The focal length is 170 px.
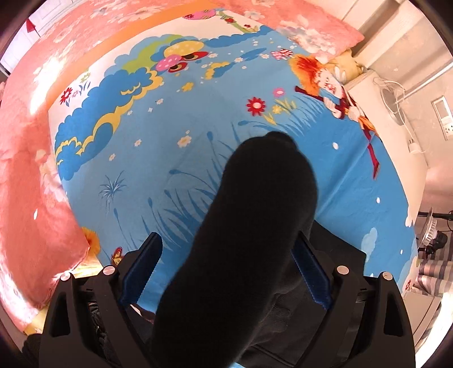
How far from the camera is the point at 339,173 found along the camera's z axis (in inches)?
9.99

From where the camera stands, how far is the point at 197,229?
22.3 centimetres

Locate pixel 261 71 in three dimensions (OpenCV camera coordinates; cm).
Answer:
(6.2, -21.9, 27.1)

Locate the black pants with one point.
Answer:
[254,226]

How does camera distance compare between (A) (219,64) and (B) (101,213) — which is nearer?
(B) (101,213)

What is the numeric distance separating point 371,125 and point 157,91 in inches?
17.86

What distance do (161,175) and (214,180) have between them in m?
0.073

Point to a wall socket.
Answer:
[444, 119]

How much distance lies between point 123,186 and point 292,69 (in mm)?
373

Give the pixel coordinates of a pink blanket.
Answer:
(31,175)

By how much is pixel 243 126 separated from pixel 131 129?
0.176 metres

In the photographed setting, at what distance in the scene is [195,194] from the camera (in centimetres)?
22.9

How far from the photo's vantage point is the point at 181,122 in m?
0.241

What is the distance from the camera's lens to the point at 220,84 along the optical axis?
260 millimetres

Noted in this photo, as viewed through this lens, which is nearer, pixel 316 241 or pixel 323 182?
pixel 316 241

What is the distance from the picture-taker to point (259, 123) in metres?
0.250

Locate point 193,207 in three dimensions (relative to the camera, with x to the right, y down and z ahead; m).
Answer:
(-0.046, 0.026, 0.226)

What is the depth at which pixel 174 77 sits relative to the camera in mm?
257

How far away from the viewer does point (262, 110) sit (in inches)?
10.02

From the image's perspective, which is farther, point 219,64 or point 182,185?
point 219,64
